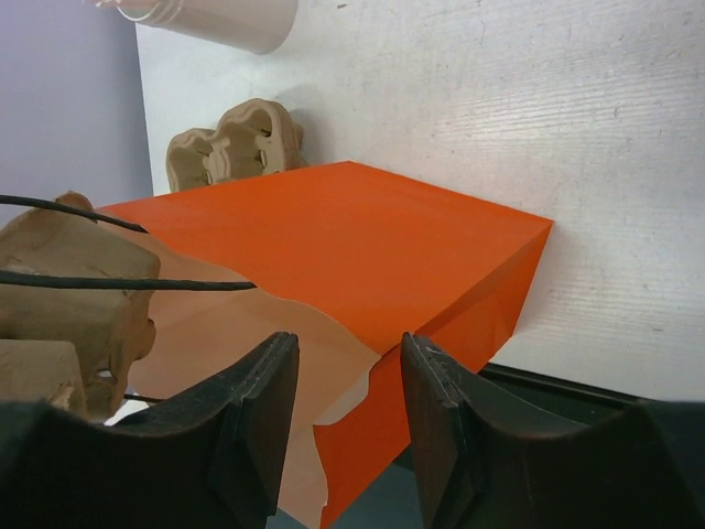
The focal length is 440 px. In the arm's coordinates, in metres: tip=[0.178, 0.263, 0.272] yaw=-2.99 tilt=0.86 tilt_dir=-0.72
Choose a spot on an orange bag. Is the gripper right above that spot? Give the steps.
Orange bag: at (442, 267)
Spot straight below the gripper: (511, 235)
Gap right in the picture ~ -0.013 m
Gap up in the picture ~ -0.006 m
Picture right, in the arm's axes = (cos(yaw), sin(yaw)) = (cos(-2.99), sin(-2.99)) = (-0.989, -0.151)
Picture up, in the arm's axes = (-sin(yaw), cos(yaw)) = (0.151, -0.989)
Move = gap right * picture right + gap up * picture up = -0.013 * (-0.989, -0.151) + (-0.006) * (0.151, -0.989) = (0.012, 0.008) m
Target = tip + move = (0.178, 0.263) + (0.012, 0.008) = (0.190, 0.271) m
Length of the move = sqrt(0.012**2 + 0.008**2) = 0.014 m
Lined up (within 0.02 m)? 0.014 < 0.02, so yes
